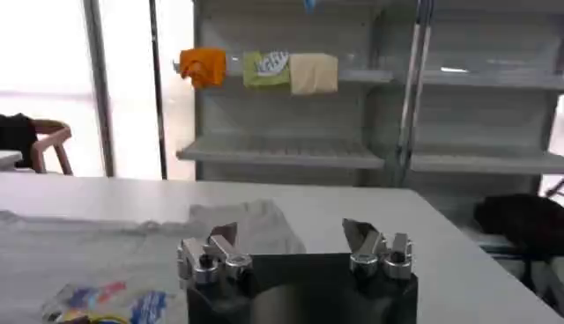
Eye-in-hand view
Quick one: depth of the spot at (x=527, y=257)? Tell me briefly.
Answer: Looks like 1.19 m.
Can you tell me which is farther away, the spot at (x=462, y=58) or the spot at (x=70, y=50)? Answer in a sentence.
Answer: The spot at (x=70, y=50) sits farther back.
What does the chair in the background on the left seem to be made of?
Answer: Wood.
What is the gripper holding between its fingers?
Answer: The gripper isn't holding anything; its fingers are open and empty.
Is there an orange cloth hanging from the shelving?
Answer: Yes, there is.
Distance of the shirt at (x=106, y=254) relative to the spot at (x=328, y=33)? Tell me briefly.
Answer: Just about 1.42 m.
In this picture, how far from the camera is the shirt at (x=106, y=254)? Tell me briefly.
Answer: Close to 0.42 m.
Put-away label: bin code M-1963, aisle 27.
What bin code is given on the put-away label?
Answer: M-1963
